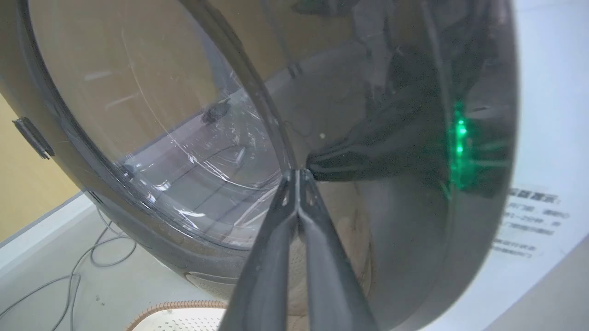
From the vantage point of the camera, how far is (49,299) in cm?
57.6

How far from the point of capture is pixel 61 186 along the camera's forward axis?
784 millimetres

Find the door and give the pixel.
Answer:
(390, 230)

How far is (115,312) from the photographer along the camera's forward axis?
540 millimetres

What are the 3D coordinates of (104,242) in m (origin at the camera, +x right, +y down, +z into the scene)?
(-0.629, 0.256, 0.725)

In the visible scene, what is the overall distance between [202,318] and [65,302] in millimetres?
492

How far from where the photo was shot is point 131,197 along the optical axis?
31.5 centimetres

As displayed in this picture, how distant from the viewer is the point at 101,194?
12.32 inches

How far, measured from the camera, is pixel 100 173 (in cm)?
31.0

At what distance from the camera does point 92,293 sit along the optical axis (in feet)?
1.92

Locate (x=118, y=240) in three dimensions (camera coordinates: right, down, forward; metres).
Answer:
(-0.579, 0.248, 0.725)

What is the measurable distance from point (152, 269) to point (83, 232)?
37.9 centimetres

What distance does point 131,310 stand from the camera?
54.2cm
